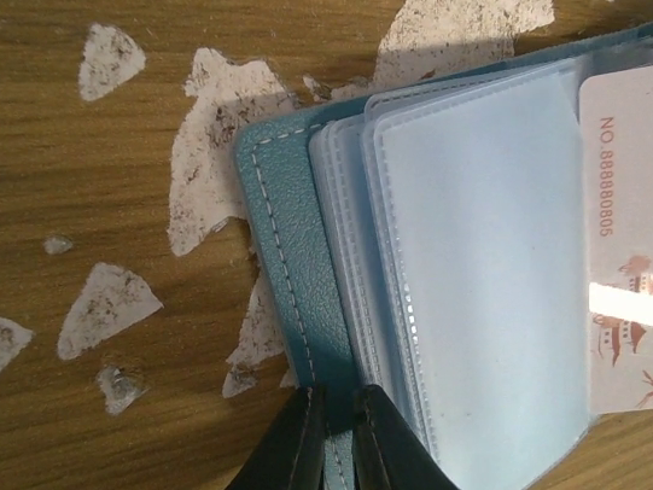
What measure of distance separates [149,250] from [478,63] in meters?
0.075

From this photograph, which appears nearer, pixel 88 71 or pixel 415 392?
pixel 88 71

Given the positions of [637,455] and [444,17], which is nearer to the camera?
[444,17]

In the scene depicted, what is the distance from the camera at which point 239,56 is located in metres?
0.078

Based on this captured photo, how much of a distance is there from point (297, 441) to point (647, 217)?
0.086 m

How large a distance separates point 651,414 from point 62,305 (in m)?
0.178

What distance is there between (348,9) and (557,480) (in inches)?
5.62

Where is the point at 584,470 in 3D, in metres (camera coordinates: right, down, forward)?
(0.081, 0.071, 0.145)

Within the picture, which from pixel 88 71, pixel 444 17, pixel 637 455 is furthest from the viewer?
pixel 637 455

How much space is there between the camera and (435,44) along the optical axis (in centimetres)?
9.3

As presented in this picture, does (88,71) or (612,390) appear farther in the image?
(612,390)

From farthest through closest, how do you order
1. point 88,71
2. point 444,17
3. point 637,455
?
1. point 637,455
2. point 444,17
3. point 88,71

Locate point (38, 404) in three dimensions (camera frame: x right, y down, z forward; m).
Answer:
(-0.046, 0.026, 0.076)

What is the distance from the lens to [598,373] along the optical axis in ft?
0.365

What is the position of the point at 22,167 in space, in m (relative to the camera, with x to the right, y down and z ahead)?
(-0.044, -0.011, 0.069)

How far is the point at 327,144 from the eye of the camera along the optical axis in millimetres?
78

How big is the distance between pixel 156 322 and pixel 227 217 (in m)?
0.022

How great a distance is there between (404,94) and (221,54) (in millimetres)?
32

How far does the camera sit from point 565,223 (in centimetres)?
10.0

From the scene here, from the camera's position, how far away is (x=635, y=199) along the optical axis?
9.9cm

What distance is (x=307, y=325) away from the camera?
8.7cm

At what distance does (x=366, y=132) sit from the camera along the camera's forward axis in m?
0.076

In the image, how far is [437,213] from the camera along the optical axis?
8.4 cm
